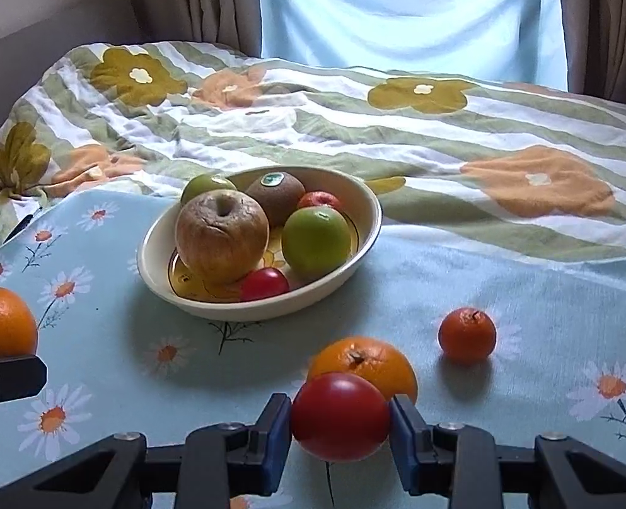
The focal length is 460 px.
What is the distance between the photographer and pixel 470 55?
1.454 metres

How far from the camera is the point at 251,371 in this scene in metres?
0.303

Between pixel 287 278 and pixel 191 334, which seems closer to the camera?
pixel 191 334

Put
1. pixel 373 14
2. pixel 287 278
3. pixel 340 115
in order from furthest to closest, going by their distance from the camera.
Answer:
pixel 373 14 > pixel 340 115 > pixel 287 278

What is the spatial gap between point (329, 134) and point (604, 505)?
102.8 centimetres

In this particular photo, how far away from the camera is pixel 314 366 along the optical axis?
0.251m

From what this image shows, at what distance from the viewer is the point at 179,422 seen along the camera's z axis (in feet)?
0.906

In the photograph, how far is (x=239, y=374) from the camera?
302 millimetres

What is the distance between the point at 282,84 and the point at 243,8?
61.4 cm

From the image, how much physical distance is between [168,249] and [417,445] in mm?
344

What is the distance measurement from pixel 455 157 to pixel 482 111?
23.2 centimetres

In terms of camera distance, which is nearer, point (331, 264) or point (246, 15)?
point (331, 264)

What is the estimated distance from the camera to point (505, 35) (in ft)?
4.491

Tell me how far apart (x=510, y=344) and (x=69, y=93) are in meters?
1.390

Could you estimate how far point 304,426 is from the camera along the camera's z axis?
0.132 meters

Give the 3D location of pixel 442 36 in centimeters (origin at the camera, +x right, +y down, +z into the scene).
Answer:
(43.6, -76.2, 145.7)

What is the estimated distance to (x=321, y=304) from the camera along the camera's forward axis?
1.130ft

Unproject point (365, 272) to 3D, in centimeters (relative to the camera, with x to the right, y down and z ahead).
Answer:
(4.1, 1.4, 36.8)

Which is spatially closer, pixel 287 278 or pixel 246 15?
pixel 287 278

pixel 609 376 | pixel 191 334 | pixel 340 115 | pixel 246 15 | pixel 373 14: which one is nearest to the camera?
pixel 609 376

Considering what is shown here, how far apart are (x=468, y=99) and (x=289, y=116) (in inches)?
17.09

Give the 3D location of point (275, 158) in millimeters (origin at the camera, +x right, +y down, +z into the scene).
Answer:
(-79, -203, 979)

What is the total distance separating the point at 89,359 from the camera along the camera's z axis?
33.0cm
